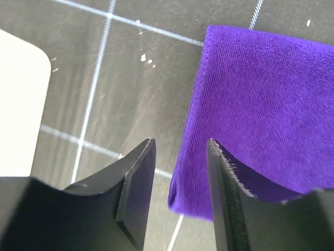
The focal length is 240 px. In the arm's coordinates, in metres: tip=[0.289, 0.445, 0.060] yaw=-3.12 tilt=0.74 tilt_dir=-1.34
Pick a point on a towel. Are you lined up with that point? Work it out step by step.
Towel: pixel (293, 105)
Going straight down, the gripper lands at: (186, 139)
Gap right in the image ≈ 0.073 m
Gap up in the image ≈ 0.024 m
Image right, in the arm's axes = (cos(yaw), sin(yaw)) = (cos(-3.12), sin(-3.12)) = (-1.000, -0.022)
Image up, in the arm's axes = (-sin(yaw), cos(yaw)) = (0.022, -1.000)
Move = gap right × image right + gap up × image up = 0.073 × (-1.000, -0.022) + 0.024 × (0.022, -1.000) = (-0.072, -0.026) m
Goal = tip + move = (0.289, 0.445) + (-0.072, -0.026) = (0.217, 0.419) m
Distance to move = √((-0.072)² + (-0.026)²) = 0.077 m
Lined up (within 0.02 m)? 0.077 ≥ 0.02, so no
